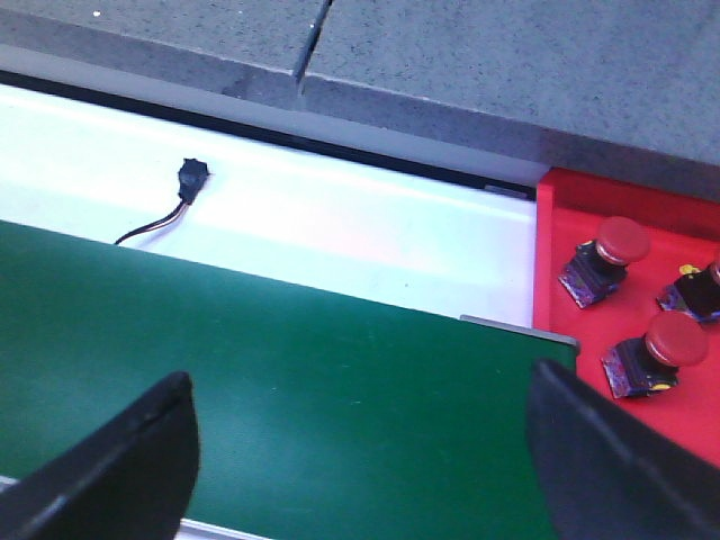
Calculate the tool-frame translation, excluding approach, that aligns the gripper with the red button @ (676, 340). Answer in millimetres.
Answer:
201 mm right, then 102 mm down
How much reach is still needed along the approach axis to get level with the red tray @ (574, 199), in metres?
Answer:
0.373 m
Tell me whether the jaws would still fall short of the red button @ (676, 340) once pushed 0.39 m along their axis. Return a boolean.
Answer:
false
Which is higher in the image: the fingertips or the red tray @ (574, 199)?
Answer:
the red tray @ (574, 199)
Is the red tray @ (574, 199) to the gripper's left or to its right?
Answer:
right
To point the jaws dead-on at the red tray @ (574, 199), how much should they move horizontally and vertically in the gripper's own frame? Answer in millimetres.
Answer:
190 mm right, then 52 mm down
